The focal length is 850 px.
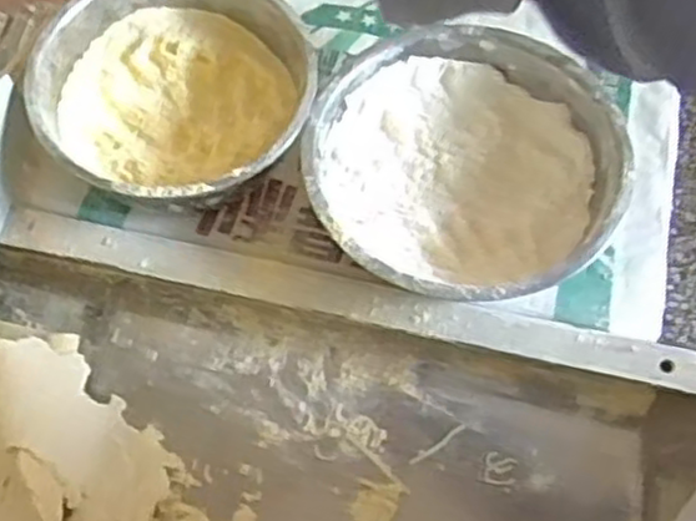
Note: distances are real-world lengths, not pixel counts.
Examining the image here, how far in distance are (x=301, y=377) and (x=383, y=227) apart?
138 millimetres

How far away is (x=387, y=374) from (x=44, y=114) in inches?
13.46

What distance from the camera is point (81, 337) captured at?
0.695m

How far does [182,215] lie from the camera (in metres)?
0.687

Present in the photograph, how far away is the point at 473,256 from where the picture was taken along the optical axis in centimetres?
67.3

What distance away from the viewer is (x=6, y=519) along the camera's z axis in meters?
0.624

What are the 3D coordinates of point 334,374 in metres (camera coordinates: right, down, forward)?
(-0.011, 0.092, 0.684)

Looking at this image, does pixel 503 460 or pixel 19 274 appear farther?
pixel 19 274

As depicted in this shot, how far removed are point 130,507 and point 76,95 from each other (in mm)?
346

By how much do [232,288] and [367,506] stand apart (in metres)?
0.193

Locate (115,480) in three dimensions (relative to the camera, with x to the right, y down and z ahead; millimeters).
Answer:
(-179, 169, 645)

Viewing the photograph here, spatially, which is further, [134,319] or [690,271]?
[690,271]

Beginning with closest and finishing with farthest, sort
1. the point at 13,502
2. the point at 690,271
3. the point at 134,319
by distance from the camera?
1. the point at 13,502
2. the point at 134,319
3. the point at 690,271

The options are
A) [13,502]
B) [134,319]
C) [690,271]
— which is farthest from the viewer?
[690,271]

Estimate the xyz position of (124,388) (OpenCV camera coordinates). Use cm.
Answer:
(-18.0, 10.3, 67.7)

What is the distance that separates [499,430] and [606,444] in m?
0.082

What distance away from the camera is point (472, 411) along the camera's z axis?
66.8 cm

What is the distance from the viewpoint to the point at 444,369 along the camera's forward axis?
68.5 centimetres

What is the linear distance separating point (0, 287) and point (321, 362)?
284 millimetres

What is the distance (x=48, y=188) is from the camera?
0.697m

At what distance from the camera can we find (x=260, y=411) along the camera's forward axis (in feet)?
2.201

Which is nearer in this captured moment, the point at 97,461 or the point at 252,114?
the point at 97,461

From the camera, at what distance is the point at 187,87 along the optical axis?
734 millimetres
